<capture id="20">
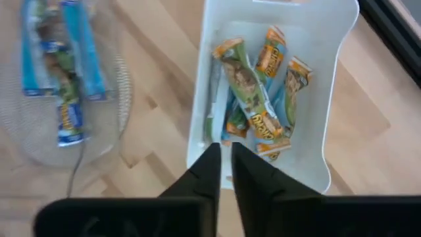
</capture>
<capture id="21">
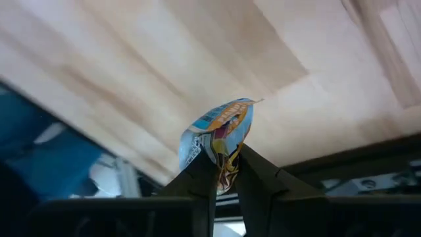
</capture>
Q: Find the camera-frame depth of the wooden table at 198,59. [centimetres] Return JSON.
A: {"result_cm": 16}
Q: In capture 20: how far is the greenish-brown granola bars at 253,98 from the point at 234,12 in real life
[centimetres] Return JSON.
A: {"result_cm": 10}
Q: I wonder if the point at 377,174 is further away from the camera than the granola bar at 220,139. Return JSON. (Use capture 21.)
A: {"result": true}
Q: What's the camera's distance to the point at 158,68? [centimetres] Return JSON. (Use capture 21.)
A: {"result_cm": 17}
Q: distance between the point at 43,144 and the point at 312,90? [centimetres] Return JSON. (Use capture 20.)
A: {"result_cm": 37}
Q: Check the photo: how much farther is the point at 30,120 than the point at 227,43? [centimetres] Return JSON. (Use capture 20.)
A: {"result_cm": 6}
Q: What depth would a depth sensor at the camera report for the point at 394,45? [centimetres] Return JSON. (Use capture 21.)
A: {"result_cm": 11}
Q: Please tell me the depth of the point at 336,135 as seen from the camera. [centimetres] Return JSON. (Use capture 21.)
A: {"result_cm": 17}
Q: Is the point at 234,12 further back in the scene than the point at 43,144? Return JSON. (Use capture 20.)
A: {"result": false}
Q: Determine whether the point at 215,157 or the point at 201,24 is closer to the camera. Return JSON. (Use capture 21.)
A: {"result": "point at 215,157"}
